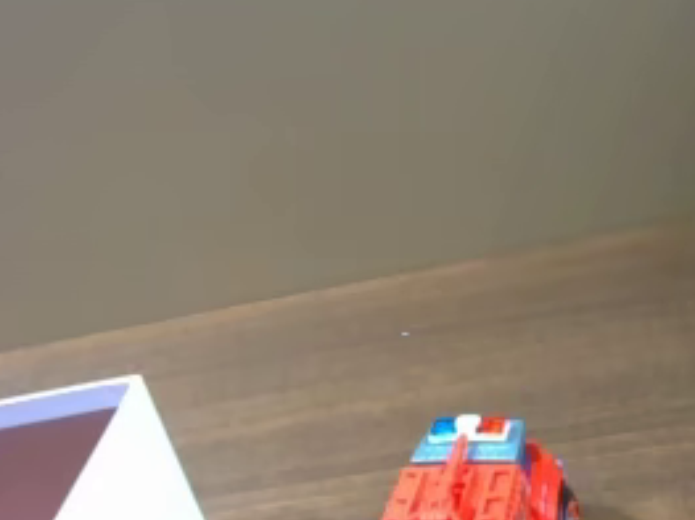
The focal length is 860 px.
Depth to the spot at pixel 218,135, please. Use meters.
approx. 0.616 meters
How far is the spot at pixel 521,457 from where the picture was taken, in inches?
approx. 12.2 inches
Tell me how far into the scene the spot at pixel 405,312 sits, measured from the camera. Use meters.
approx. 0.583 meters
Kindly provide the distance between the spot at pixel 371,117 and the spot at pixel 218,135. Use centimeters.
approx. 10.8 centimeters
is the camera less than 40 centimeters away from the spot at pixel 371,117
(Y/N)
N
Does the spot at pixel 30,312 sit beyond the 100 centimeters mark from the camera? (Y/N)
N
